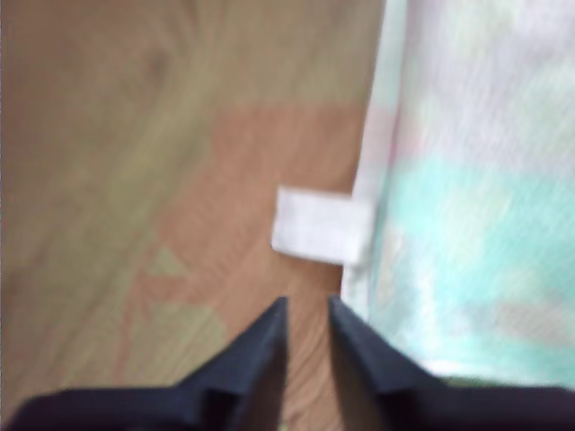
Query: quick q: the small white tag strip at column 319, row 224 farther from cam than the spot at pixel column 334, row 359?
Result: yep
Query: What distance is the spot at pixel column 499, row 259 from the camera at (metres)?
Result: roughly 0.175 m
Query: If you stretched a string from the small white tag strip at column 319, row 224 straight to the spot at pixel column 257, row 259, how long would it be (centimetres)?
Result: roughly 3.7 cm
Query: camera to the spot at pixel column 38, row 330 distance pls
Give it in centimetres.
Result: roughly 23.1 cm
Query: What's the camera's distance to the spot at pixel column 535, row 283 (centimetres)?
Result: roughly 17.1 cm
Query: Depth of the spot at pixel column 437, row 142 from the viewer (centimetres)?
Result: roughly 18.6 cm
